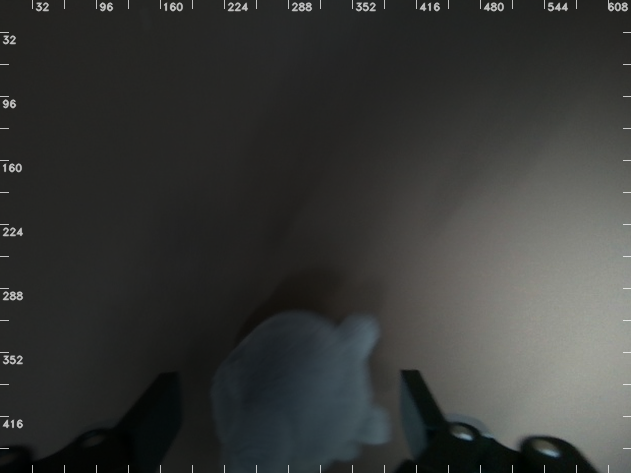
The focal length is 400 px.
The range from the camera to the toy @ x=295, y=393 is 16.9 centimetres.
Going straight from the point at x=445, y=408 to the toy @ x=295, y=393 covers 14.8 centimetres.
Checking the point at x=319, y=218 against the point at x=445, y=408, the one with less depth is the point at x=319, y=218.
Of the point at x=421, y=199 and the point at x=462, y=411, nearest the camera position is the point at x=421, y=199.
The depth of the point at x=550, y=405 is 27.7 centimetres.
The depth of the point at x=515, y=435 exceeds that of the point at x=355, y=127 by 6.4 centimetres.
